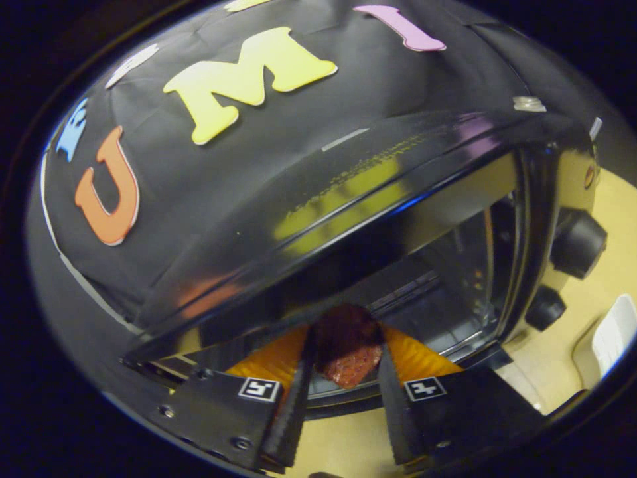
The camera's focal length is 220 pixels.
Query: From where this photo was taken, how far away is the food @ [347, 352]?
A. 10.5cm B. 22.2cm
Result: A
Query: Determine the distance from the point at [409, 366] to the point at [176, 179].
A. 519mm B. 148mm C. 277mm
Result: A
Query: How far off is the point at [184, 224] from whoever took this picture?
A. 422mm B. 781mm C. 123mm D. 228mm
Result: A
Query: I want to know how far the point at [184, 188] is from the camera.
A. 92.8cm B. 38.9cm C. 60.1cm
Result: B
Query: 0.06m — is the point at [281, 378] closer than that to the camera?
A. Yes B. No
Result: B
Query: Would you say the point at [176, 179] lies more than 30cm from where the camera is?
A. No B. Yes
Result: B
